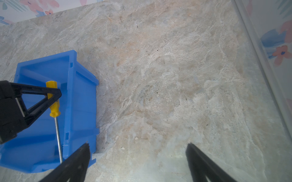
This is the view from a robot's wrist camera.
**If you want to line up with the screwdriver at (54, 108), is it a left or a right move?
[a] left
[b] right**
[a]

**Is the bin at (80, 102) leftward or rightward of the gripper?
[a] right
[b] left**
[b]

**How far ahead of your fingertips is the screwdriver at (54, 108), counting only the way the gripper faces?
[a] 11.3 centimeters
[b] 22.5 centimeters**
[a]

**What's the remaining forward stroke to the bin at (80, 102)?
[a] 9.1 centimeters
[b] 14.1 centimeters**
[b]

